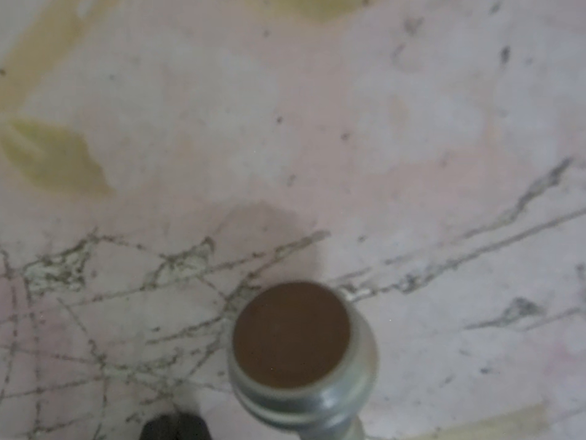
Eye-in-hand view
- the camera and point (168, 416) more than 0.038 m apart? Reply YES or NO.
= YES.
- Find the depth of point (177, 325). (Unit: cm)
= 8.3
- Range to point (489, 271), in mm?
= 97
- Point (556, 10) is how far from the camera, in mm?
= 81
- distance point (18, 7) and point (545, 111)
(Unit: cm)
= 9.1
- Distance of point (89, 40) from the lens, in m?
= 0.060
